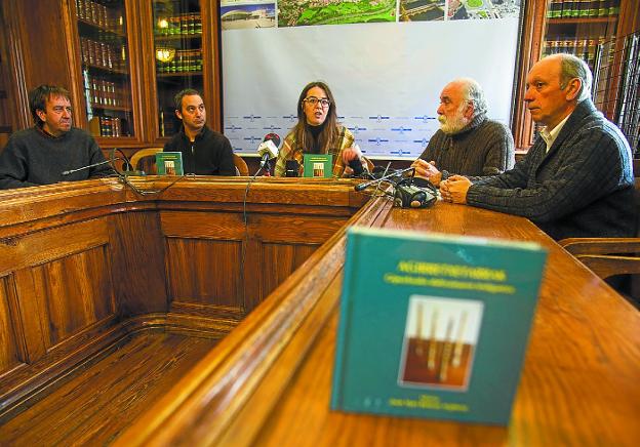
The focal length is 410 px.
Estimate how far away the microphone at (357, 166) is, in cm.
222.9
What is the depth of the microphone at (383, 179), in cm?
156.3
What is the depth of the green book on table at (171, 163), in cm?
199.1
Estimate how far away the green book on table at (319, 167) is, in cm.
194.8
